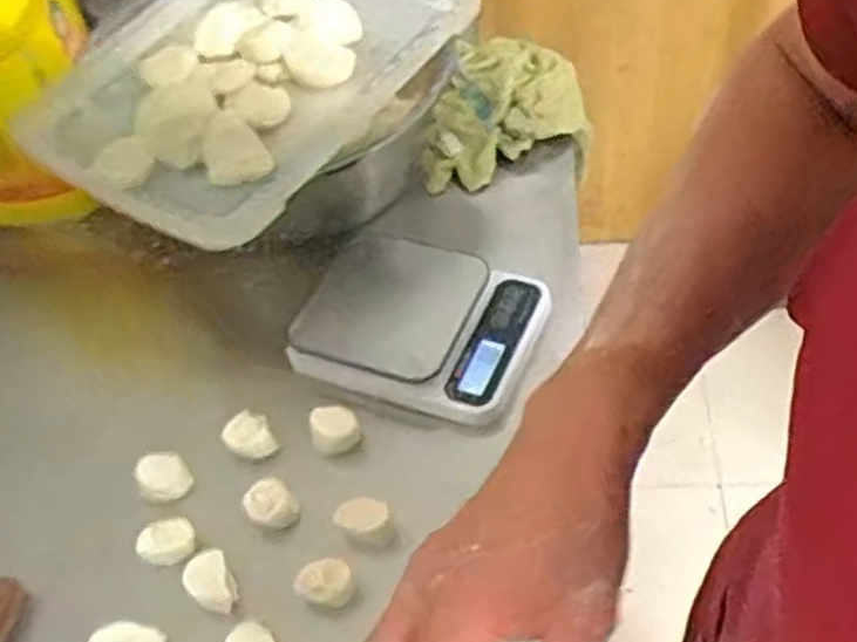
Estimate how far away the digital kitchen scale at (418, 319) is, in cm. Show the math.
Edge pixels: (316, 289), (526, 367)
Real span ≈ 18.7 cm
Apparent span = √((526 − 316)² + (367 − 289)²) = 224 px
Focal length ≈ 880 px
Distance = focal length × real span / apparent span = 880 × 18.7 / 224 = 73.5 cm
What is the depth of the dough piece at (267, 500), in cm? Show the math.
Edge pixels: (253, 483), (287, 529)
Real span ≈ 4.2 cm
Apparent span = √((287 − 253)² + (529 − 483)²) = 57 px
Distance = focal length × real span / apparent span = 880 × 4.2 / 57 = 64.8 cm
